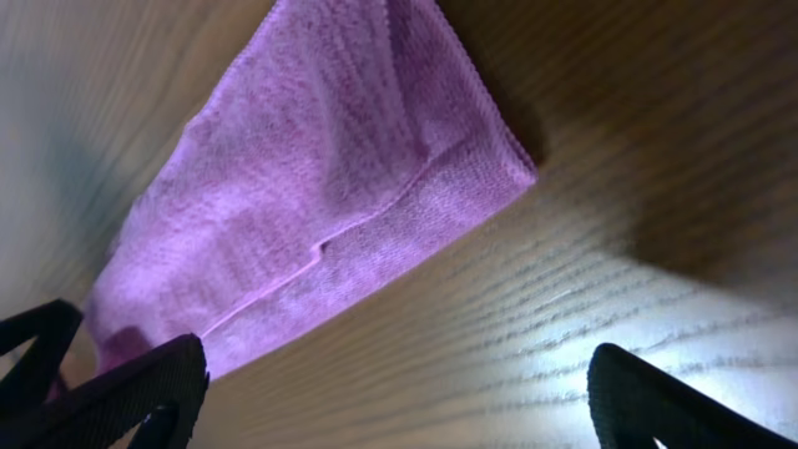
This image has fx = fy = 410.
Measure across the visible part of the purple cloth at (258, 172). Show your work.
True span ≈ 11.3 cm
Endpoints: (210, 96), (344, 308)
Span in the image = √((344 - 210)² + (308 - 96)²) = 251 px
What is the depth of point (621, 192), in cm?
11.4
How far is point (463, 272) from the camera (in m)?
0.146
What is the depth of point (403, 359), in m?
0.170
